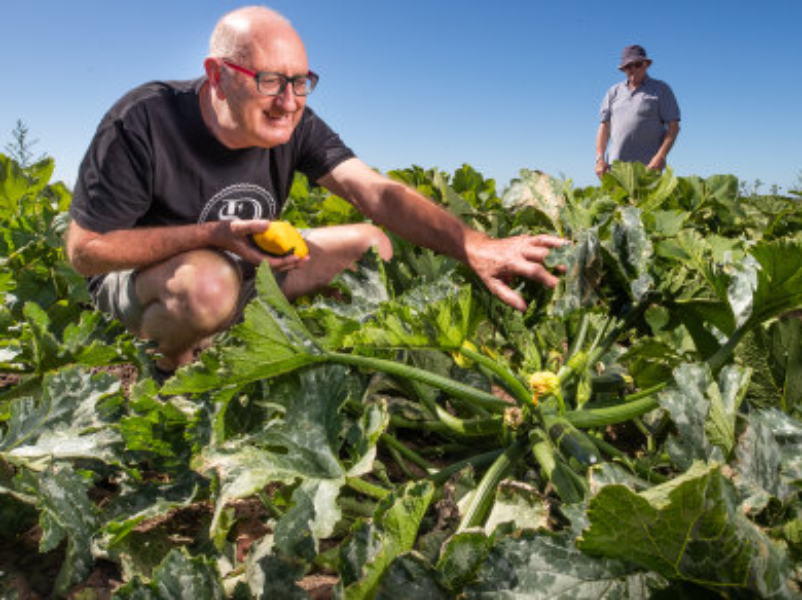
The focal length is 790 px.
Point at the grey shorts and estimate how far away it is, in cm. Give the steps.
Location: (130, 303)
Edge pixels: (95, 301), (280, 280)
Apparent span = √((280 - 95)² + (301 - 280)²) = 186 px
True span ≈ 34.0 cm
Distance = focal length × true span / apparent span = 790 × 34.0 / 186 = 144.4 cm
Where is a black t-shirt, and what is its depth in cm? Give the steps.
Location: (188, 165)
Edge pixels: (79, 171), (352, 157)
Apparent span = √((352 - 79)² + (171 - 157)²) = 273 px
True span ≈ 49.1 cm
Distance = focal length × true span / apparent span = 790 × 49.1 / 273 = 142.1 cm
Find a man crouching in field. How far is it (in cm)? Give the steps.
Location: (235, 188)
Edge pixels: (75, 188), (560, 241)
Apparent span = √((560 - 75)² + (241 - 188)²) = 488 px
True span ≈ 85.3 cm
Distance = focal length × true span / apparent span = 790 × 85.3 / 488 = 138.1 cm
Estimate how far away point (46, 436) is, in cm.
81.1
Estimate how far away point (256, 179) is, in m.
1.54
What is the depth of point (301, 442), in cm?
74.0
